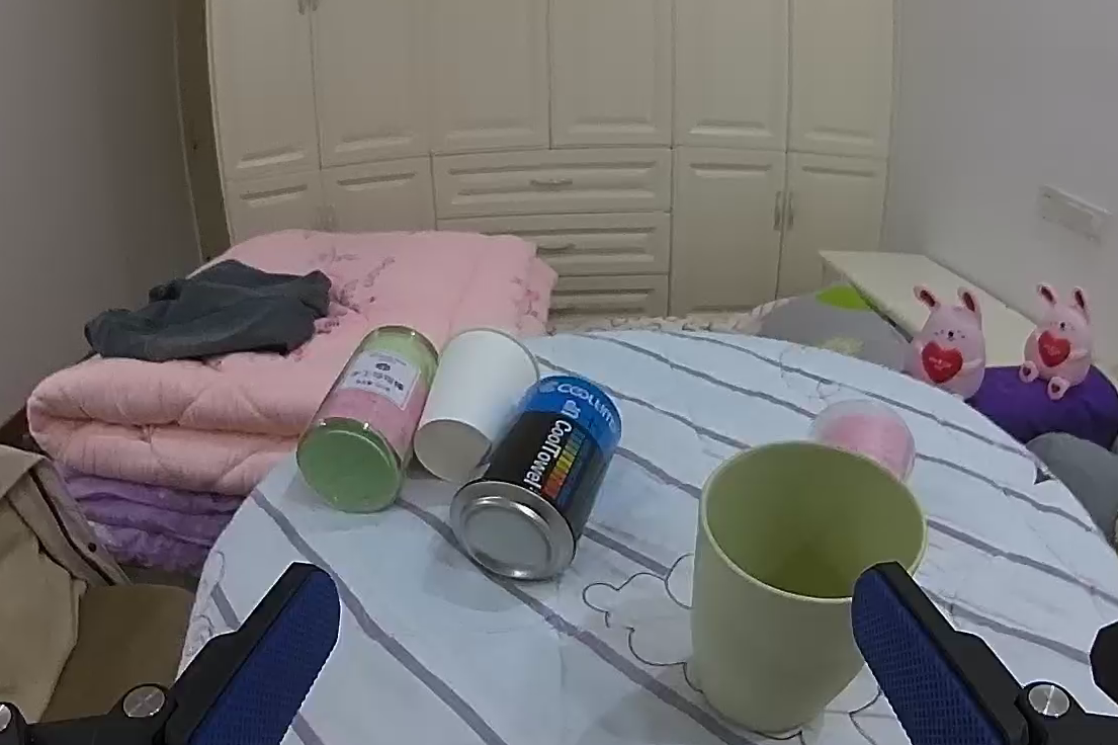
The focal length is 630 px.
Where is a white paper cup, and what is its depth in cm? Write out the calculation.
Location: (484, 374)
Edge pixels: (425, 468), (508, 335)
Apparent span = √((508 - 425)² + (468 - 335)²) = 157 px
Actual span ≈ 10.3 cm
Distance from the camera = focal length · actual span / apparent span = 630 · 10.3 / 157 = 41.3 cm
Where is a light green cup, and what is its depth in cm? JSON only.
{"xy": [793, 519], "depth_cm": 23.3}
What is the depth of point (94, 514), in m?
0.86
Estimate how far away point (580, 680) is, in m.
0.25
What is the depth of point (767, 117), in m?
1.88
